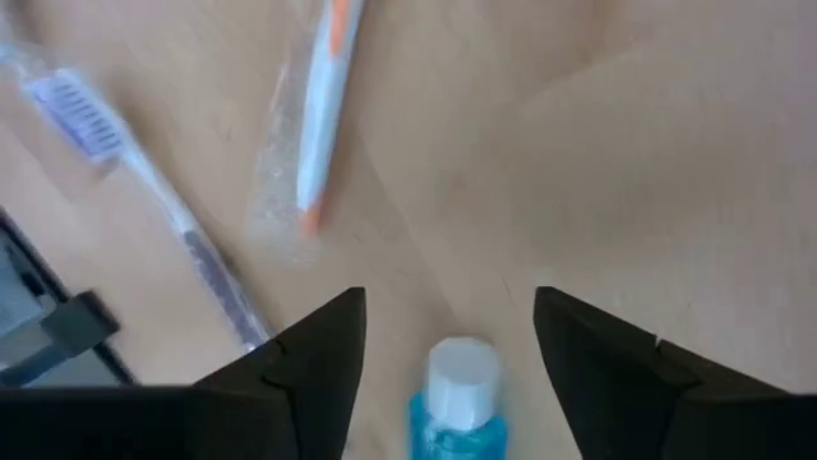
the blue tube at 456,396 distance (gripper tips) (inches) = 1.9
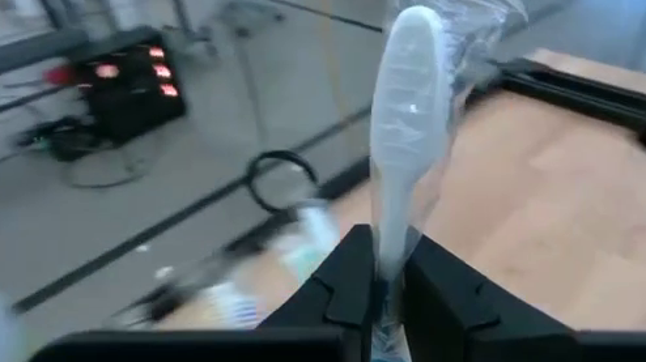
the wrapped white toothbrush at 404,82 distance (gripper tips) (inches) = 1.7
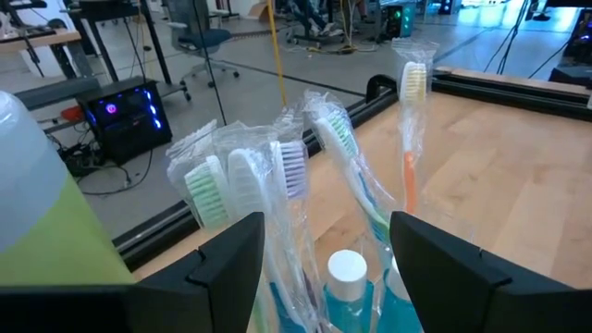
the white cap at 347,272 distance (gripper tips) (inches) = 2.7
